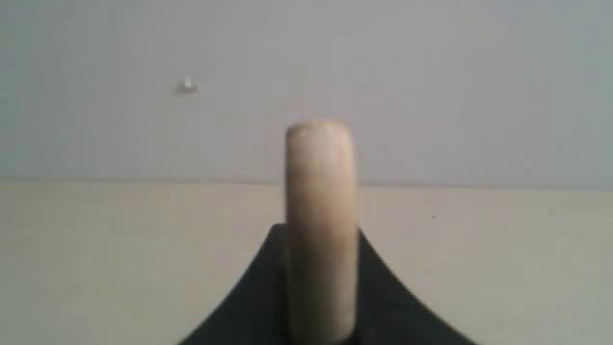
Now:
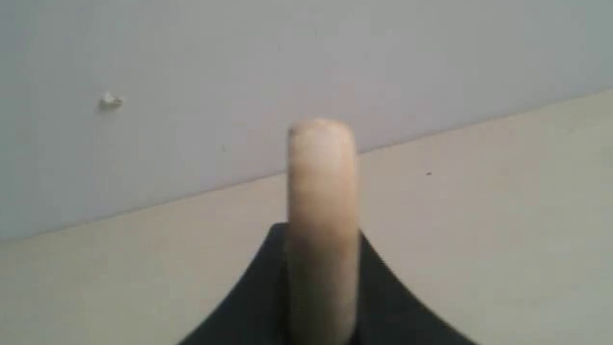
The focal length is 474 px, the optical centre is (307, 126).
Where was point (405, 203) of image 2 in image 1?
[411, 232]
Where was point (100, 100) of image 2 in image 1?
[180, 83]
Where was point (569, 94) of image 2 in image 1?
[554, 183]
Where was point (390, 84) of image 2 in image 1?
[419, 136]
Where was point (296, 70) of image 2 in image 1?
[348, 105]
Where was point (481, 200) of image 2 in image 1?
[472, 245]
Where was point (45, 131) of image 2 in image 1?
[125, 95]
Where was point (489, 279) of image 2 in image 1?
[469, 301]
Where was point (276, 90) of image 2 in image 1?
[326, 115]
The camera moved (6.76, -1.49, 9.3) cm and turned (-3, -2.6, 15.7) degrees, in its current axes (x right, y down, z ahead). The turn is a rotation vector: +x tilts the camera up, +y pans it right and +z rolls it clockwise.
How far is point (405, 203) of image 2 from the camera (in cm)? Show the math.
In image 1: (411, 232)
Lens distortion: small
With the camera's turn undone = (411, 232) rotated by (3, 2.6, -15.7) degrees = (454, 173)
Disparity in x = 454 - 405 = 49 px
Pixels from centre = 454 - 307 = 147 px
Depth = (focal length × move right - pixels from centre × move ahead) / disparity = (474 × 6.76 - 147 × 9.3) / 49 = (3204.24 - 1367.1) / 49 = 1837.14 / 49 = 37.5 cm
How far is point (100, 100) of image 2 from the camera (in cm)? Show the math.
In image 1: (180, 83)
Lens distortion: small
With the camera's turn undone = (180, 83) rotated by (3, 2.6, -15.7) degrees = (192, 92)
Disparity in x = 192 - 100 = 92 px
Pixels from centre = 192 - 307 = -115 px
Depth = (focal length × move right - pixels from centre × move ahead) / disparity = (474 × 6.76 - (-115) × 9.3) / 92 = (3204.24 - (-1069.5)) / 92 = 4273.74 / 92 = 46.5 cm
